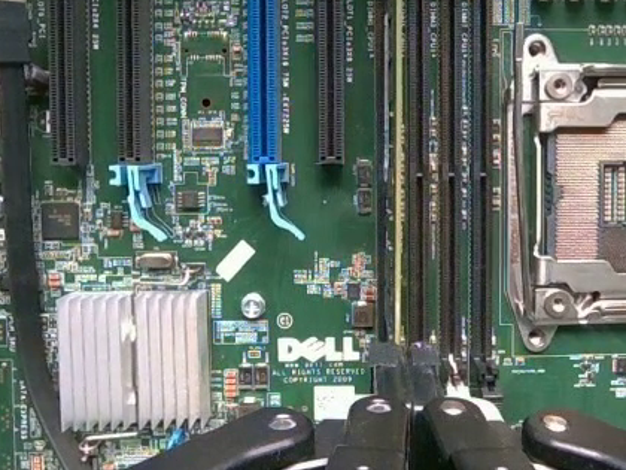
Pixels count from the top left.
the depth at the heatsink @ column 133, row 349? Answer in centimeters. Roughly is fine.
18 cm
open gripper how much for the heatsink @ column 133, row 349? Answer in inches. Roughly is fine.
2 in
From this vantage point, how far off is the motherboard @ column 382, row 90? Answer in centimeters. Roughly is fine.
19 cm
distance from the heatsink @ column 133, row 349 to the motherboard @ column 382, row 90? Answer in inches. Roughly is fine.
4 in
